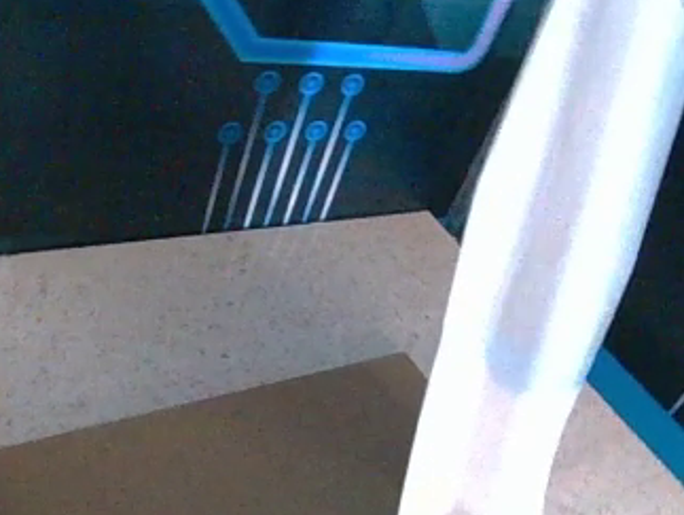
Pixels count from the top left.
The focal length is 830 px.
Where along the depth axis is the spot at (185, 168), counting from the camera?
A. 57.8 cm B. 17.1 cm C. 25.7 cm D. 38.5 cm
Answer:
A. 57.8 cm
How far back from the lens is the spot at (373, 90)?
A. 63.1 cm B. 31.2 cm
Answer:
A. 63.1 cm
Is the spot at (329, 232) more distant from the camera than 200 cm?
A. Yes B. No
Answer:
B. No
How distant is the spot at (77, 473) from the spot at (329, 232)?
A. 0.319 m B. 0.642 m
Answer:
A. 0.319 m
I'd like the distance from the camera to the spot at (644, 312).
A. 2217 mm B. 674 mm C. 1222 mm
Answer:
B. 674 mm
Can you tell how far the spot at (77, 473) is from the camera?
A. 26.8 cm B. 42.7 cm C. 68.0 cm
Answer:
B. 42.7 cm
